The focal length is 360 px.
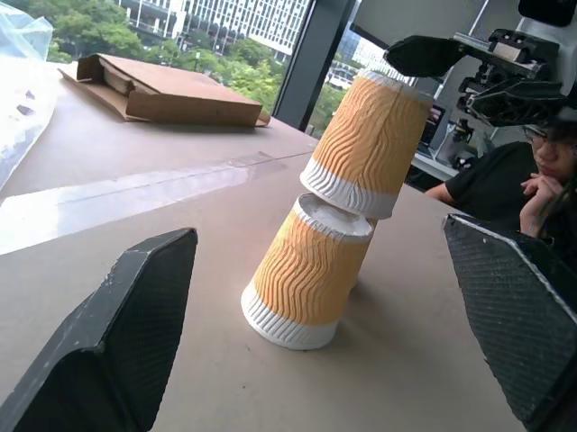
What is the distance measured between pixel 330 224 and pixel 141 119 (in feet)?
1.204

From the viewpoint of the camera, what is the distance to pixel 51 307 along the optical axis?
0.580 ft

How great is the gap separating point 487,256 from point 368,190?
0.136 meters

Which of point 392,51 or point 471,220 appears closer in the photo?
point 471,220

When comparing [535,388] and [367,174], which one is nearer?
[535,388]

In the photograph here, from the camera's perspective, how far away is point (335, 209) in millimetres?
238

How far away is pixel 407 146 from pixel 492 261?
0.481 feet

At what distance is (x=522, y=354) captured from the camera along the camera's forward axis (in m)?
0.068

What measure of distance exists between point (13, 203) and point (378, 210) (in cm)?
23.6

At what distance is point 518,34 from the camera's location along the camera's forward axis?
26.3cm

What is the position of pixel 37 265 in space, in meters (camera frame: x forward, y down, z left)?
(0.195, 0.027, 0.139)

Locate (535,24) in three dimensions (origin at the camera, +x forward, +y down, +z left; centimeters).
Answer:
(26.5, -14.5, -18.5)

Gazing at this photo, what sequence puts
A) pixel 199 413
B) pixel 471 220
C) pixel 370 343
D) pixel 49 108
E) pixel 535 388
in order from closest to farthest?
pixel 535 388 < pixel 471 220 < pixel 199 413 < pixel 370 343 < pixel 49 108

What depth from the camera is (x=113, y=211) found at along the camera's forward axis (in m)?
0.274

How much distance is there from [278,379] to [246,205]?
0.207 meters

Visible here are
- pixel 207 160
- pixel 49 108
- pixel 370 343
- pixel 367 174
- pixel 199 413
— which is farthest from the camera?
pixel 207 160

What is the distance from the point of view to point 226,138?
1.816ft

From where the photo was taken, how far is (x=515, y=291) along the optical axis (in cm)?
7.0

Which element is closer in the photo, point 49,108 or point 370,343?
point 370,343

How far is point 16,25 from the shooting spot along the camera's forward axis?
1.284 ft

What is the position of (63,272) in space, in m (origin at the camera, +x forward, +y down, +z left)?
(0.199, 0.031, 0.127)

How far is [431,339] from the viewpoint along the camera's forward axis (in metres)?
0.289

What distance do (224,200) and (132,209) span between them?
0.327 feet
